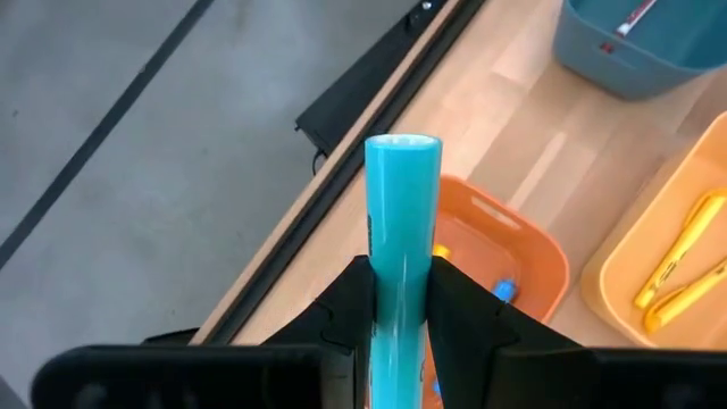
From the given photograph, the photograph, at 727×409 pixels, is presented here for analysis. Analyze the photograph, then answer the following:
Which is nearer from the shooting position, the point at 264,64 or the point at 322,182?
the point at 322,182

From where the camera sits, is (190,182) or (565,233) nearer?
(565,233)

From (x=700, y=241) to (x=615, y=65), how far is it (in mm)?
181

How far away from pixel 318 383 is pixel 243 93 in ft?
4.639

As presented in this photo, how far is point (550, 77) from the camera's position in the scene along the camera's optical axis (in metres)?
0.394

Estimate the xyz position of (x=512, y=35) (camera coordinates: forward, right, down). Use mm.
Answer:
(410, 164, -194)

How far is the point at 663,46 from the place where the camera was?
378mm

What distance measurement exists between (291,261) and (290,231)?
34 millimetres

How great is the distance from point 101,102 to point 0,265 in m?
0.669

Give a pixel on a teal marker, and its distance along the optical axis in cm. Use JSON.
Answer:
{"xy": [400, 245], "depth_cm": 8.5}

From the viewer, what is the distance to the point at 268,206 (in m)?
1.203

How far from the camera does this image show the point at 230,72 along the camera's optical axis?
4.385 ft

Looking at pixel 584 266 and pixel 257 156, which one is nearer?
pixel 584 266

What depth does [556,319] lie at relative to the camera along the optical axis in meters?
0.346

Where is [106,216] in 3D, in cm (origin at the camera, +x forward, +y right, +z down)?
(127.0, -90.9, 2.8)

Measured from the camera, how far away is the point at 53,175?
1341 millimetres

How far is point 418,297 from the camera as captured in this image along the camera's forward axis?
90 mm

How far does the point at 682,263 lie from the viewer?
0.336 meters
